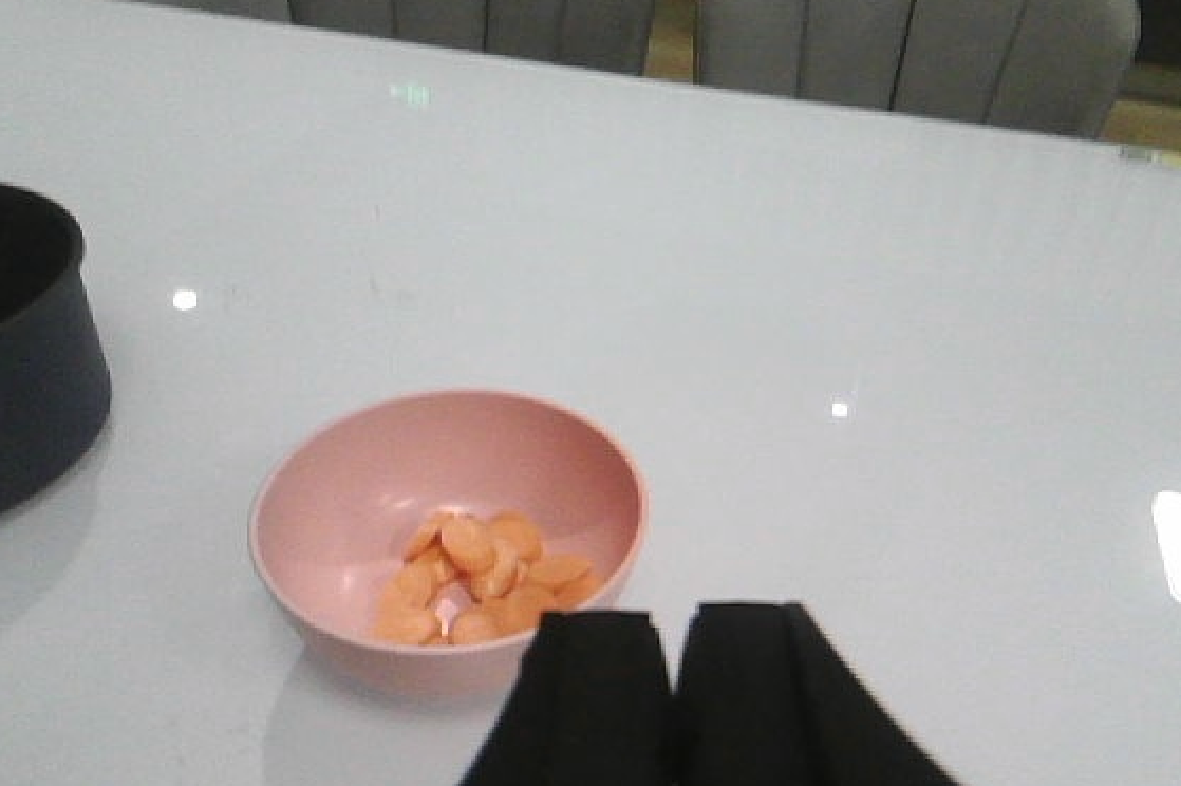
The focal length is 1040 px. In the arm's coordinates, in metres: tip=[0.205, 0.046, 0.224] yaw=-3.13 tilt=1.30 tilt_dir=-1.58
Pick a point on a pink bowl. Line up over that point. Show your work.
Pink bowl: at (339, 510)
Where the gripper would land: (675, 685)
Offset right in the picture ≈ -0.115 m
Offset up in the picture ≈ 0.217 m
Picture right, in the arm's axes = (cos(yaw), sin(yaw)) = (cos(-3.13), sin(-3.13)) = (-1.000, -0.012)
Picture up, in the arm's axes = (-sin(yaw), cos(yaw)) = (0.012, -1.000)
Move = offset right × picture right + offset up × picture up = -0.115 × (-1.000, -0.012) + 0.217 × (0.012, -1.000) = (0.118, -0.216) m
Goal = tip + move = (0.205, 0.046) + (0.118, -0.216) = (0.323, -0.170) m
Distance to move = √(0.118² + (-0.216)²) = 0.246 m
Lined up before moving (within 0.02 m)? 0.246 ≥ 0.02, so no
